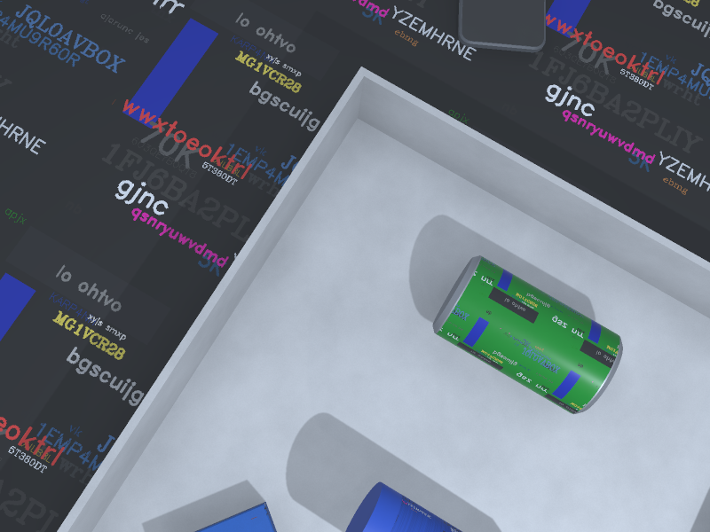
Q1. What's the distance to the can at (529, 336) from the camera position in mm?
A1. 531

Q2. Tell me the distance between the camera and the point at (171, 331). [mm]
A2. 584

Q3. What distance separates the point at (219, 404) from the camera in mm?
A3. 570

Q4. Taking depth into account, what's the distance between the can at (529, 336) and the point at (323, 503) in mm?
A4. 190

